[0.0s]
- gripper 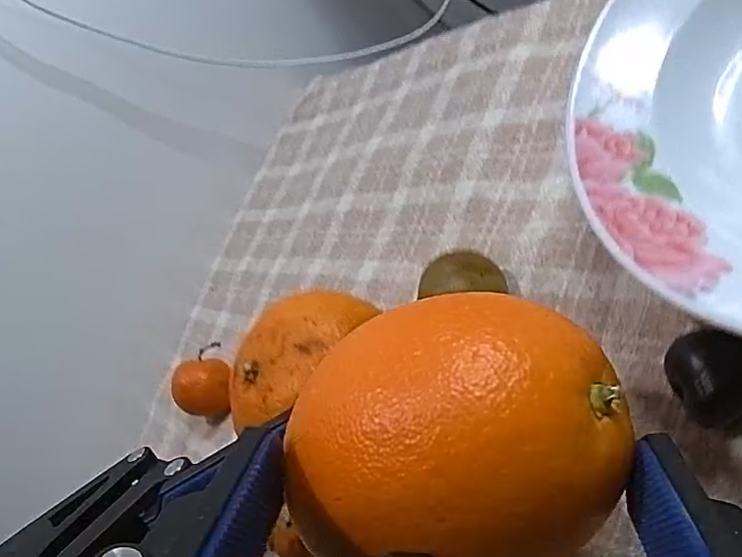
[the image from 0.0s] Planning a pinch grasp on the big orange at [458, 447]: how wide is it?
~6.3 cm.

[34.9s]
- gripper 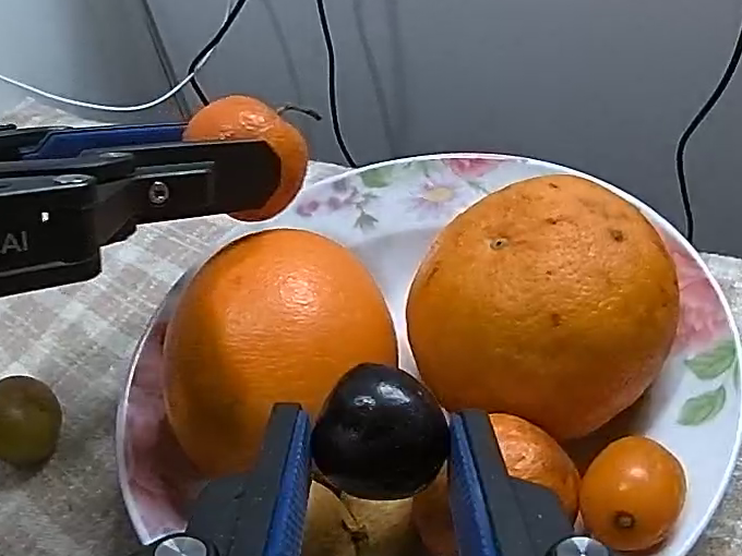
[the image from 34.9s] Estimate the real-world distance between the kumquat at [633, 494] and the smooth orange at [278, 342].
~8.6 cm.

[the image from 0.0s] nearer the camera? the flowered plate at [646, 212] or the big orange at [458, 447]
The big orange.

